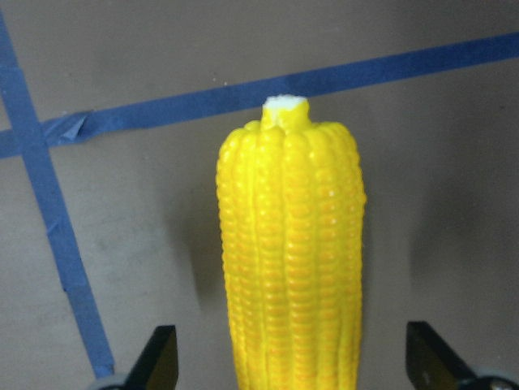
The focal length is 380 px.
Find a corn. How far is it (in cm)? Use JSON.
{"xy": [290, 187], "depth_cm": 11.6}
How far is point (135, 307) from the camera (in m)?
0.165
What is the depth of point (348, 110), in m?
0.155
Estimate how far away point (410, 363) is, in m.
0.142
